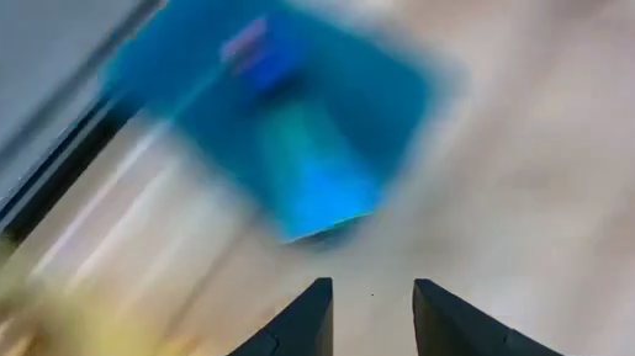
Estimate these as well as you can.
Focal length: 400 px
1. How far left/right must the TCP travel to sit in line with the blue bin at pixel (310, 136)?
left: 30 mm
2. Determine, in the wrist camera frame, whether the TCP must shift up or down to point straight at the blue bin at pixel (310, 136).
up
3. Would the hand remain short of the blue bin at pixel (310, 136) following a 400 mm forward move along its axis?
no
